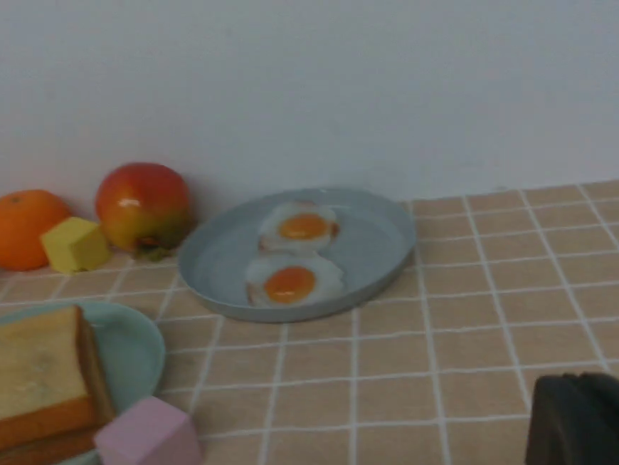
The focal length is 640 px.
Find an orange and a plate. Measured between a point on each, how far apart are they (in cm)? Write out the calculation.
Orange: at (25, 212), depth ≈ 54.3 cm
Plate: at (371, 250), depth ≈ 51.2 cm
Offset across the image ≈ 28.9 cm
Depth offset = 54.3 - 51.2 = 3.1 cm
Distance = √(offset across the image² + depth offset²) = √(28.9² + 3.1²) = 29.1 cm
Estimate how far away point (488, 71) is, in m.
0.521
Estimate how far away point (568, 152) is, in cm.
55.4
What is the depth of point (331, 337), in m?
0.428
